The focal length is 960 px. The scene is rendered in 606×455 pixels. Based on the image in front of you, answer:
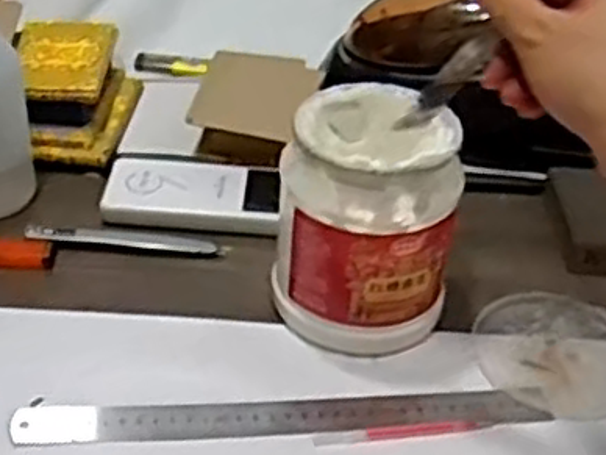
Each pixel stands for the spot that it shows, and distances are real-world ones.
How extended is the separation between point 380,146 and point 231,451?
8.79 inches

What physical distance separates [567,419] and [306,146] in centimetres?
22.3

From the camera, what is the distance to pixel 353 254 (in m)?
0.584

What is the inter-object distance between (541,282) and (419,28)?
0.233 meters

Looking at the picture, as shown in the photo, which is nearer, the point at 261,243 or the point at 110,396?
the point at 110,396

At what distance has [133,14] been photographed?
3.117 feet

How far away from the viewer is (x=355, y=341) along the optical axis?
0.633 metres

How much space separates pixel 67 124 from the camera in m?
0.773

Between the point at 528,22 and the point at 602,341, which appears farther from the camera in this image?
the point at 602,341

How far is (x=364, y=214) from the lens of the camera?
1.870ft

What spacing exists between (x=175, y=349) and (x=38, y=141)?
0.245 m

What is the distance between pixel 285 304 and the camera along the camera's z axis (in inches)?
25.47

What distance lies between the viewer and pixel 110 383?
23.51 inches

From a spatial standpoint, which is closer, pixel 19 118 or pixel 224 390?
pixel 224 390

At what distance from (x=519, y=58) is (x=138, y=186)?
1.218ft

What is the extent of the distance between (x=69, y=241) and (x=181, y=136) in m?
0.156

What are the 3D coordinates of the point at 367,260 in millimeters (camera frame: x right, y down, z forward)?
(38, 20, 586)

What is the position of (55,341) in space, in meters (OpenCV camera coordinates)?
(-0.162, 0.075, 0.617)

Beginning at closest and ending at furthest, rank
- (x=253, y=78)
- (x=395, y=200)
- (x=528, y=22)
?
1. (x=528, y=22)
2. (x=395, y=200)
3. (x=253, y=78)

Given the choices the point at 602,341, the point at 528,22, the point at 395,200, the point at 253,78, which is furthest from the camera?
the point at 253,78

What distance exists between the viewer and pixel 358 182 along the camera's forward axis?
0.561 meters

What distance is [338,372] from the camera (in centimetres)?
61.7

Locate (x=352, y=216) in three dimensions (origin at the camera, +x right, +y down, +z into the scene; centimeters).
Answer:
(2.8, -0.7, 56.8)
